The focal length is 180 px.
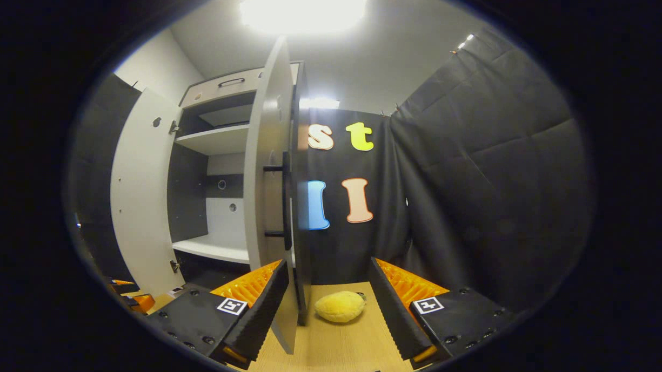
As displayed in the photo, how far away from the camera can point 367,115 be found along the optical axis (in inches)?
48.44

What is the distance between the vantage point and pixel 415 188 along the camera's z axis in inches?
37.16

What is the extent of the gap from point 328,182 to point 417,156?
568mm

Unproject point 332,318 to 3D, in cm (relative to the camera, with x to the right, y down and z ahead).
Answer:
(0.8, 55.1, 45.8)

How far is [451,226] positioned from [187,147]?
1.365 meters

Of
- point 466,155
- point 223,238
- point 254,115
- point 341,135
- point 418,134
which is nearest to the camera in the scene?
point 254,115

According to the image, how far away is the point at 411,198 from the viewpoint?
973 mm

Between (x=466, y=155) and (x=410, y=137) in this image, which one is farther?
(x=410, y=137)

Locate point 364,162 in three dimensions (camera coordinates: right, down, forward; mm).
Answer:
(219, -172, 1100)

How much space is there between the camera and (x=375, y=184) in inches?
42.10

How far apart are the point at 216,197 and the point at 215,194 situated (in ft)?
0.079

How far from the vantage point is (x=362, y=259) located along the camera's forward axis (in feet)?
3.090

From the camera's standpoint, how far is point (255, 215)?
180 mm

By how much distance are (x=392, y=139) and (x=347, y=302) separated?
1175 millimetres

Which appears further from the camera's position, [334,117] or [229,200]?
[334,117]

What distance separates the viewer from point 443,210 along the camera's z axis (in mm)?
735

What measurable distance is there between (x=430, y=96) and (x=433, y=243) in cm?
91.1

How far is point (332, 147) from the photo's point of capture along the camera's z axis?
43.15 inches

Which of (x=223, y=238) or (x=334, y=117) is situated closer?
(x=223, y=238)

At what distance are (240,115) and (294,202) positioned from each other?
2.220ft

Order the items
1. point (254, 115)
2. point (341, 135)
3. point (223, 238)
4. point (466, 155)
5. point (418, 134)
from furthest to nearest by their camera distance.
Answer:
point (341, 135) → point (418, 134) → point (223, 238) → point (466, 155) → point (254, 115)

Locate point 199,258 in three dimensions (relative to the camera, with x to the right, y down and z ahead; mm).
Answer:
(-640, 399, 587)

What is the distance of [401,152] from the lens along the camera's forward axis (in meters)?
1.088
